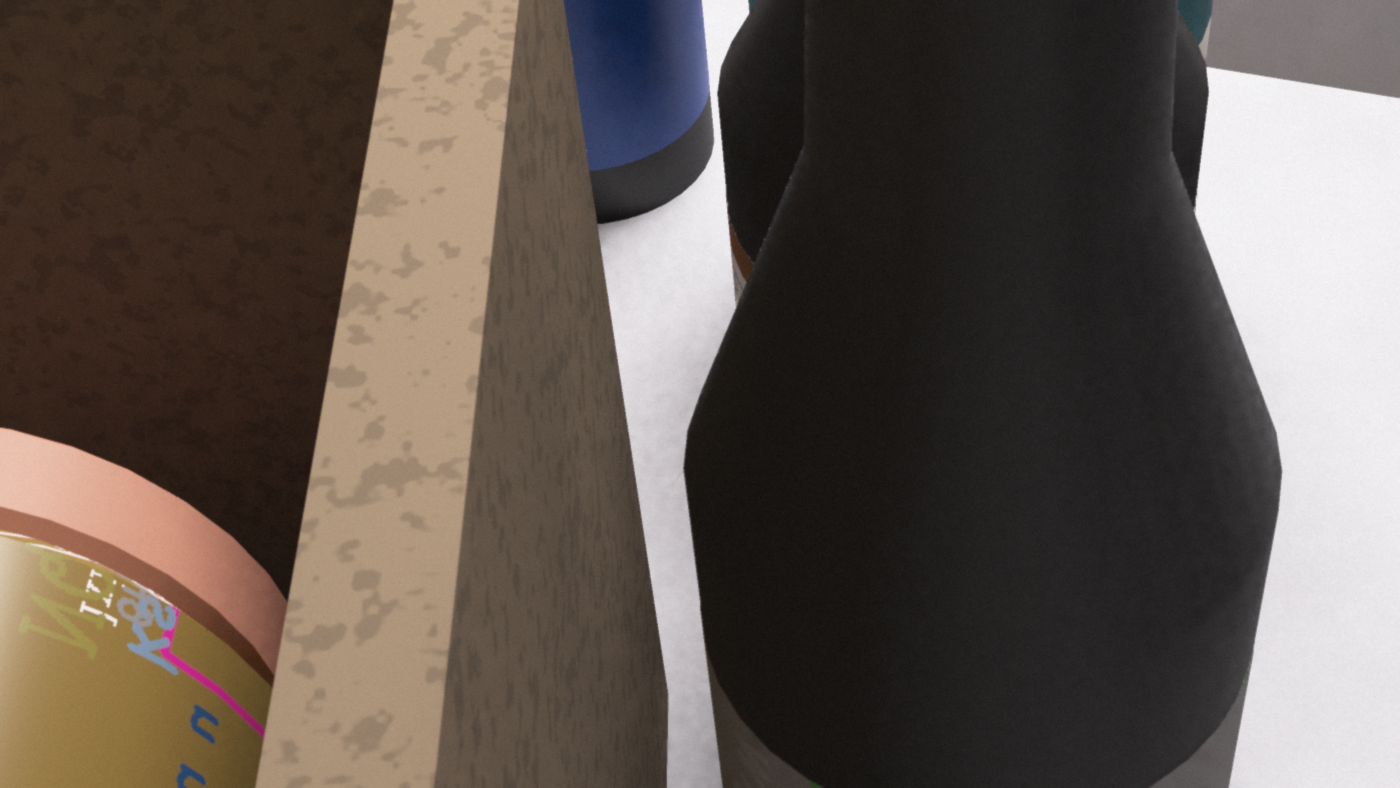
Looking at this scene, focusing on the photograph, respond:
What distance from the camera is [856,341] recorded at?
184mm

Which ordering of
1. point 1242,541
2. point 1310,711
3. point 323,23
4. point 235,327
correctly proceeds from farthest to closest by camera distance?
point 1310,711 → point 235,327 → point 323,23 → point 1242,541

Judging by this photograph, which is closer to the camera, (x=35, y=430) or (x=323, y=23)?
(x=323, y=23)

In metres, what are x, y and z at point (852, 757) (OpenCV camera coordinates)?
(0.015, 0.036, 0.209)

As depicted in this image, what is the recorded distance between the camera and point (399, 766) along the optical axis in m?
0.16

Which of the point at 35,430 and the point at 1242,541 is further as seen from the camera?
the point at 35,430

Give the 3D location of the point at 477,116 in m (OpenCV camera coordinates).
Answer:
(-0.022, -0.027, 0.208)

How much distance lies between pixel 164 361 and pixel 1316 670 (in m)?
0.20

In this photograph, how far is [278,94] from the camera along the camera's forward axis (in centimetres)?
25.5

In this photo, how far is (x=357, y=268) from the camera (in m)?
0.19

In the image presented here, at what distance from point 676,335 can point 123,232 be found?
17.0 centimetres

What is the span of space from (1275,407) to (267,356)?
0.20 metres

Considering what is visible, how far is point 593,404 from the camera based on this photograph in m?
0.27

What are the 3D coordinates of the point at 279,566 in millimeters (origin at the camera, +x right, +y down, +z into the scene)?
(-63, 26, 320)

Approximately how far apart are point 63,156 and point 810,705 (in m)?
0.12

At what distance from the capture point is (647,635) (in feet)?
1.09

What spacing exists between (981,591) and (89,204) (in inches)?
5.31

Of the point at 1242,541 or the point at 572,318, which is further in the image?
the point at 572,318

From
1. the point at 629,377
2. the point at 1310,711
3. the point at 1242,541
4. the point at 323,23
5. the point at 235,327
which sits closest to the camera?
the point at 1242,541

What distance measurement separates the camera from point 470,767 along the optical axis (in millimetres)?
170

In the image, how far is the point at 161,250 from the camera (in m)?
0.27

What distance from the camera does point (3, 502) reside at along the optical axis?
0.753ft

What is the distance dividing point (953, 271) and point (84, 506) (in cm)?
10.9
